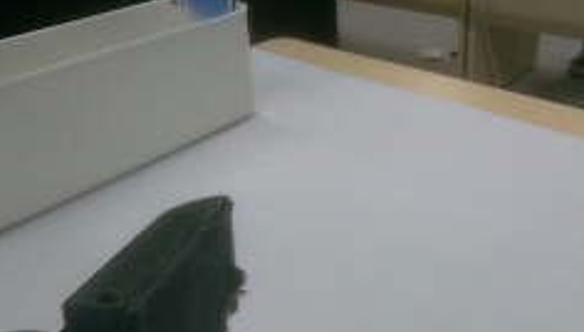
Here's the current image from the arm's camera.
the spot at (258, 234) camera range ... 0.342 m.
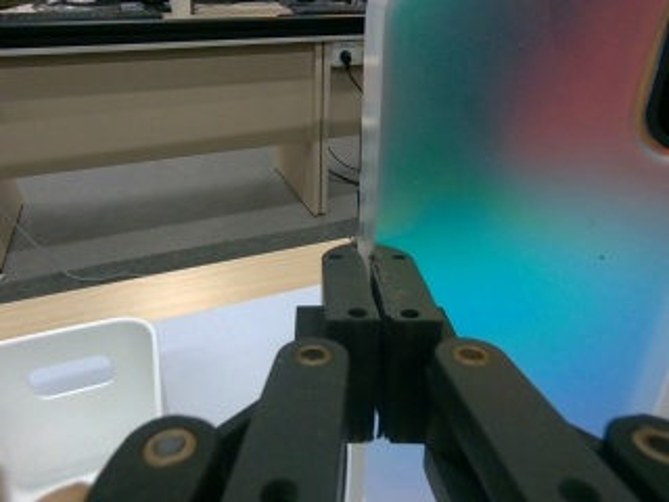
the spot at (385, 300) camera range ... 0.085 m.
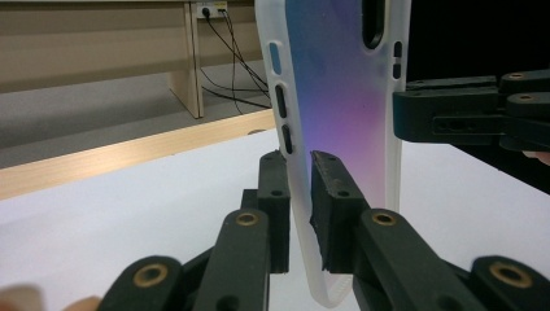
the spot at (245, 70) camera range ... 2.011 m.
